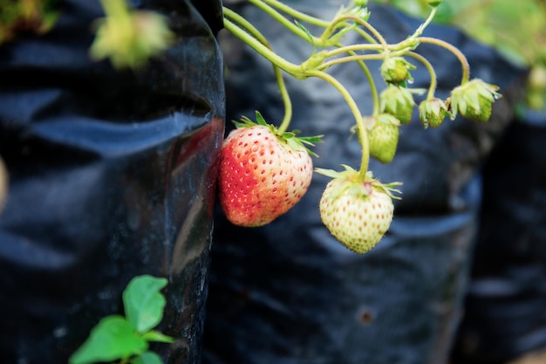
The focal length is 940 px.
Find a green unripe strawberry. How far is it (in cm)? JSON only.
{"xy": [356, 209], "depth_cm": 32.0}
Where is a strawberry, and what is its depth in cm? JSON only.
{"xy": [262, 172], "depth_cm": 33.1}
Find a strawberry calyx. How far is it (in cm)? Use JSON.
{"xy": [283, 135], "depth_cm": 34.0}
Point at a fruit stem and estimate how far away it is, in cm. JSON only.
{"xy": [275, 67], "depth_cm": 34.1}
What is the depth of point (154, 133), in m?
0.293
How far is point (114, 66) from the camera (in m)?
0.279
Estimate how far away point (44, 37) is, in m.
0.277
